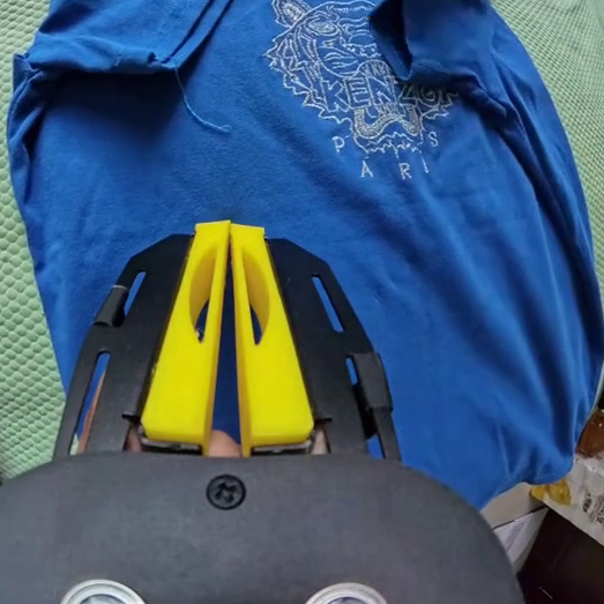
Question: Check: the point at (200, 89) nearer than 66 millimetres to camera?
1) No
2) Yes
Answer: 1

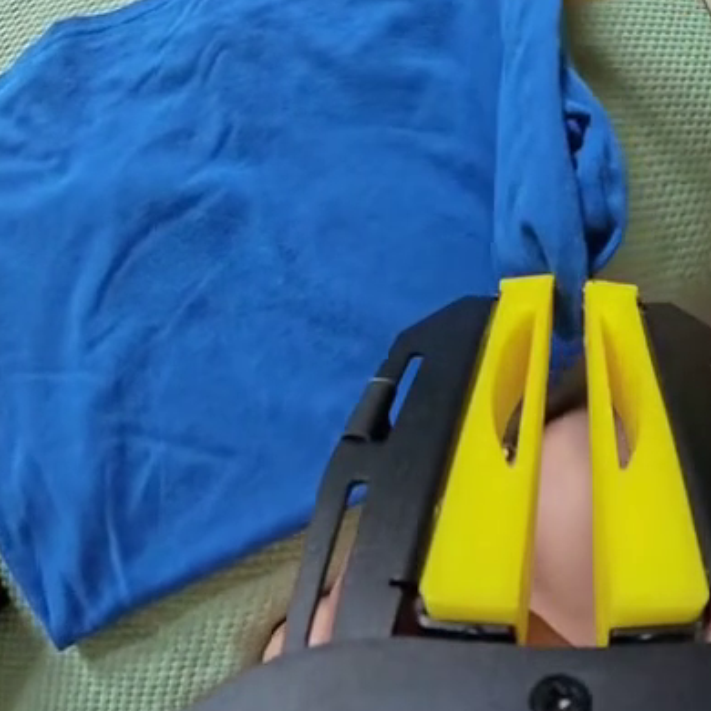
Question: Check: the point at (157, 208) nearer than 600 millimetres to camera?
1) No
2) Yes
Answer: 2

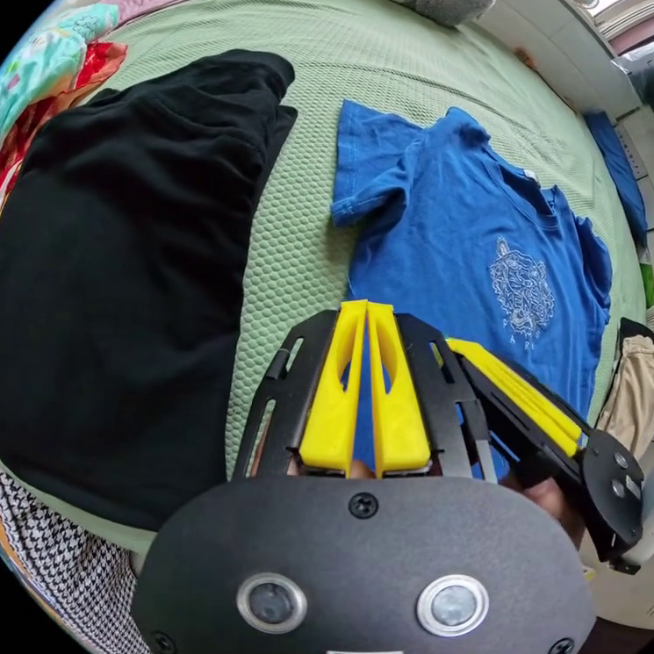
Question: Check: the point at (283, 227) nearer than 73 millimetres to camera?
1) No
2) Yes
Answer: 1

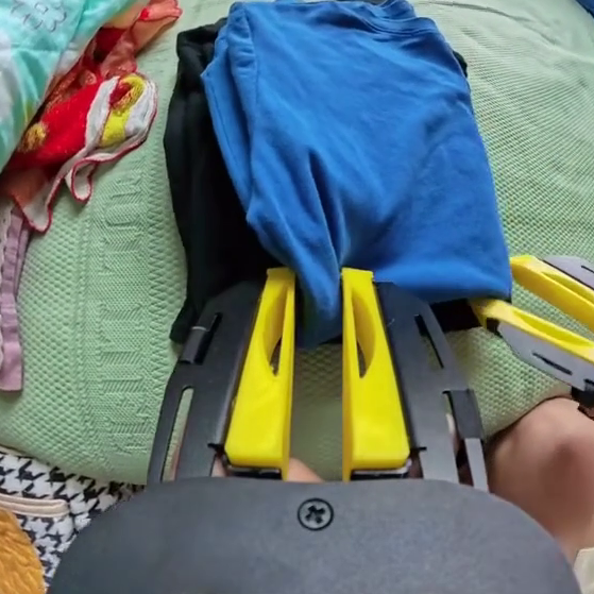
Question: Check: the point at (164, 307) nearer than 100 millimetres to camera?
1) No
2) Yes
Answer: 1

